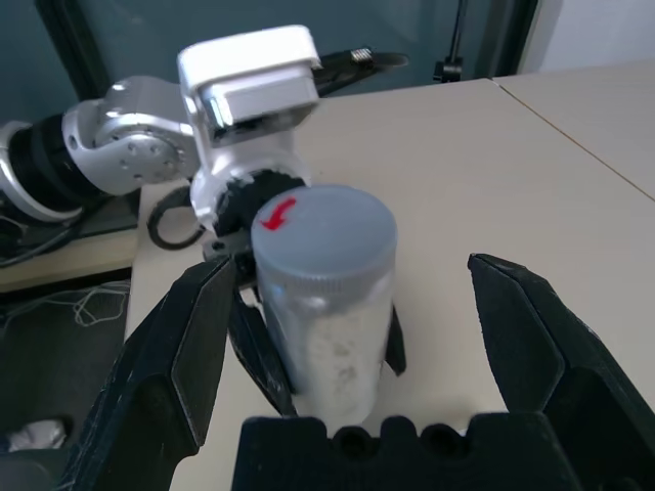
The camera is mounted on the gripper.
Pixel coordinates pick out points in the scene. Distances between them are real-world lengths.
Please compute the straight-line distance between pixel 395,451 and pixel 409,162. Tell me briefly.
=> Roughly 51.7 centimetres.
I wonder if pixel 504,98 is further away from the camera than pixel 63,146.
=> Yes
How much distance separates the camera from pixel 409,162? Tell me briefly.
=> About 54.2 centimetres from the camera.
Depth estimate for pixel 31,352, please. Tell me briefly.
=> Maybe 106.2 centimetres.
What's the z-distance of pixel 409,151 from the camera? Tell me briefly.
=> About 56.5 centimetres.
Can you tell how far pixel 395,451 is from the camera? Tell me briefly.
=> The camera is 5.7 centimetres from pixel 395,451.
